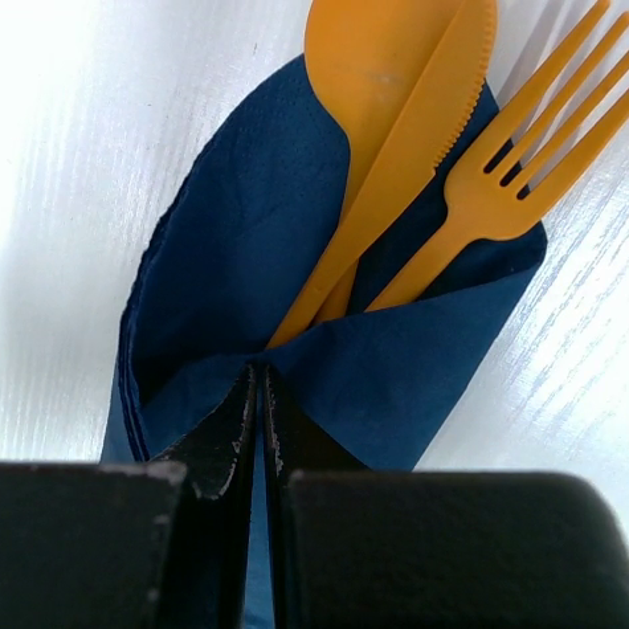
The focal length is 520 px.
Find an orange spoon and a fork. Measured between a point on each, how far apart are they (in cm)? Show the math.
Orange spoon: pixel (367, 52), depth ≈ 11.3 cm
Fork: pixel (491, 201), depth ≈ 11.5 cm
Offset in the image plane ≈ 4.3 cm
Depth offset = 11.5 - 11.3 = 0.2 cm
Distance = √(offset in the image plane² + depth offset²) = √(4.3² + 0.2²) = 4.3 cm
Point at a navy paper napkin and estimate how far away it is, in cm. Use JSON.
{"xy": [379, 378], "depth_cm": 13.6}
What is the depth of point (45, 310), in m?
0.180
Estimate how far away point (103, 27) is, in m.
0.140
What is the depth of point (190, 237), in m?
0.145
